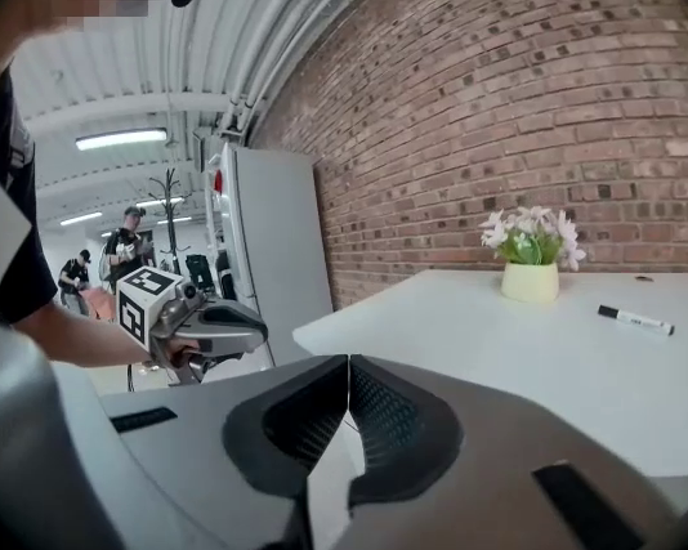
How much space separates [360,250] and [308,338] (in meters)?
0.81

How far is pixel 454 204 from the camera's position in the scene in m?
0.64

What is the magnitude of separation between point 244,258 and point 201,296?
87.0 cm

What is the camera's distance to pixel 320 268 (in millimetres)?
1390

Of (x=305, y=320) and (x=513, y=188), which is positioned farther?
(x=305, y=320)

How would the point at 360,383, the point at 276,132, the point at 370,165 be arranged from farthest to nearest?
the point at 276,132, the point at 370,165, the point at 360,383

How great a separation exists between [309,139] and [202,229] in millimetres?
3860

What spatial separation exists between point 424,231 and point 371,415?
2.630 feet

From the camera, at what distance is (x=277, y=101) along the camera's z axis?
1.58 meters

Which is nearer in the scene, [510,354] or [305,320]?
[510,354]

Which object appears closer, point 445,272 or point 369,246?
point 445,272

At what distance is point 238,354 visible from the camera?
223mm

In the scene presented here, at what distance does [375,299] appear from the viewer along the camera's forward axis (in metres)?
0.53

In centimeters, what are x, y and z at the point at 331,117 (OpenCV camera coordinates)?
(-8.5, -99.9, 102.2)

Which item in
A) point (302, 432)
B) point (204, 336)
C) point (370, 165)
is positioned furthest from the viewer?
point (370, 165)

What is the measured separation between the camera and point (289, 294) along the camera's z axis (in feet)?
4.18

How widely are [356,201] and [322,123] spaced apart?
661 mm

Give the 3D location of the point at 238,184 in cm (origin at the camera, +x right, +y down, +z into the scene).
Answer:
(-55.9, -46.8, 89.8)

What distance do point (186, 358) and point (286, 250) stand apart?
1.05 meters

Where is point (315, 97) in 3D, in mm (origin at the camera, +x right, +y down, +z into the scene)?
(-225, -1300, 1102)

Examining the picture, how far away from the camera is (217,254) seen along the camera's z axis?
6.651 ft

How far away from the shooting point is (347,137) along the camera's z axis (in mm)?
971

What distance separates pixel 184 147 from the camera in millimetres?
2563
